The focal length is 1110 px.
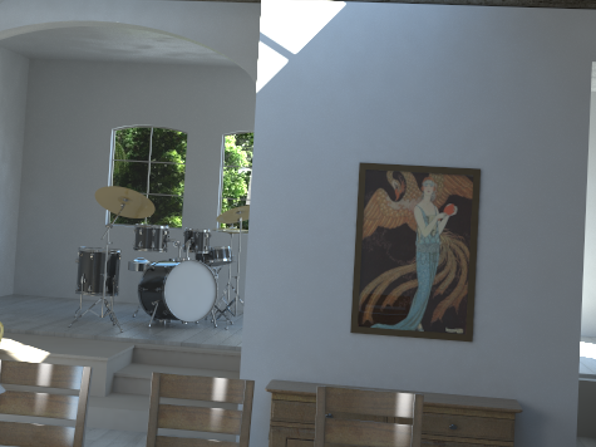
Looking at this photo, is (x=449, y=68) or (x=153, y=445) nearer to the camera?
(x=153, y=445)

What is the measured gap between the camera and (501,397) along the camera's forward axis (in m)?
6.85

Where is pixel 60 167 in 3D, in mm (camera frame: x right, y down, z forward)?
(-2944, -690, 13670)

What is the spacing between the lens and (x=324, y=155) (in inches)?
273

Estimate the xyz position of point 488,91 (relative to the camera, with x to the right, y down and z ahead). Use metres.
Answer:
(1.17, -0.81, 6.84)

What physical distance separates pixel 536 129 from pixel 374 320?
1.52 m

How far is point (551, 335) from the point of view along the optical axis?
6822 mm

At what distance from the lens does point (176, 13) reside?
830 centimetres

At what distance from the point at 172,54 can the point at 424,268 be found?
6497mm

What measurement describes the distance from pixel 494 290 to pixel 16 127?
8208mm

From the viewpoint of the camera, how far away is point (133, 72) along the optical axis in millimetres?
13575

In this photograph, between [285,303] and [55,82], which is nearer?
[285,303]

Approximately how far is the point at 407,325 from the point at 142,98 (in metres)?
7.47

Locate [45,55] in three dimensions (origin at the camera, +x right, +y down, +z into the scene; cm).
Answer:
(-307, -203, 1330)

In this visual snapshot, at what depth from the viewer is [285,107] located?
6953mm

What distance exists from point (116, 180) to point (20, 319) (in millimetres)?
3087

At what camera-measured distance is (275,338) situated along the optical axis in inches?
274

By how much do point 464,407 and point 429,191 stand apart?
1.30 m

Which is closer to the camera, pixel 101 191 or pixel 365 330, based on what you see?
pixel 365 330

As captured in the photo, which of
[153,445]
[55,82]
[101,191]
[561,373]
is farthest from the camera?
[55,82]

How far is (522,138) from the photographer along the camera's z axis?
6826mm

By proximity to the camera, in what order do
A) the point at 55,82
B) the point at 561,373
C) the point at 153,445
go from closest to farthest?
the point at 153,445 < the point at 561,373 < the point at 55,82

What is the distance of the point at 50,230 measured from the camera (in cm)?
1368
